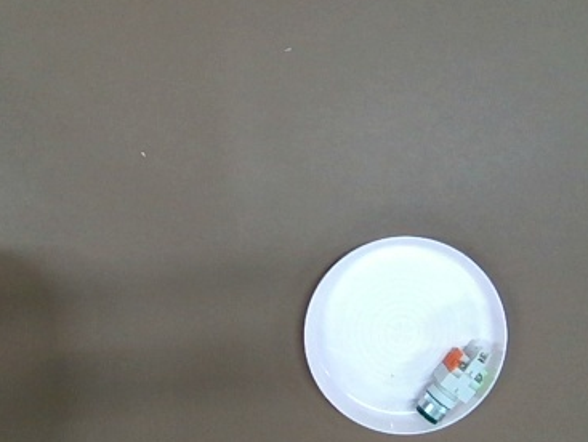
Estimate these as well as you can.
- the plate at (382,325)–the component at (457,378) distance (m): 0.082
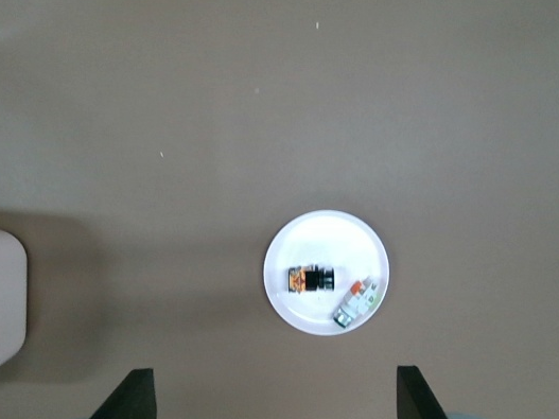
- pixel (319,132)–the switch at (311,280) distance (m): 0.218
